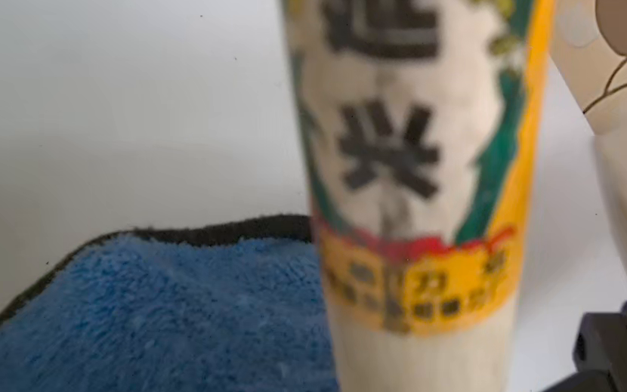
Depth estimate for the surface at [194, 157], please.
Close to 31.4 cm.
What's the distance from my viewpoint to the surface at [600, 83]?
About 62.6 cm from the camera.
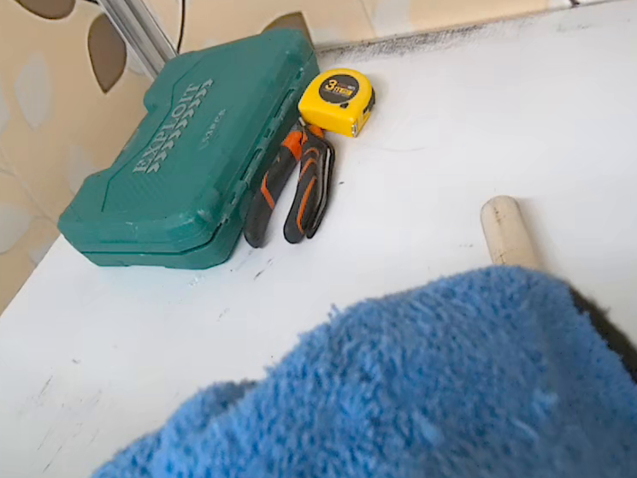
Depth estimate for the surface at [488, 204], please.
Close to 39.4 cm.
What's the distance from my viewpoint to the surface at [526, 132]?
About 43.2 cm from the camera.
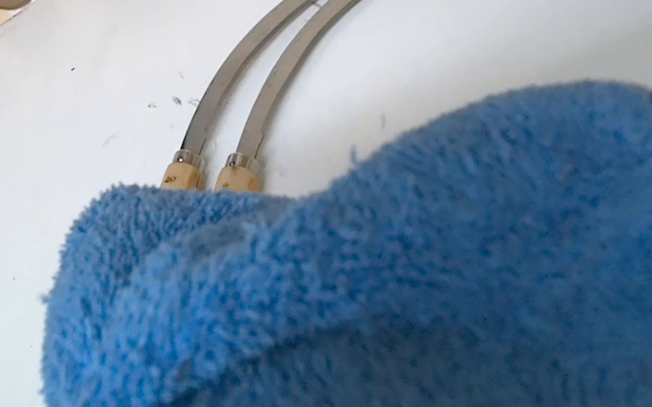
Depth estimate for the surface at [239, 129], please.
Close to 30.9 cm.
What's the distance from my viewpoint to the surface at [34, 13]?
About 46.2 cm from the camera.
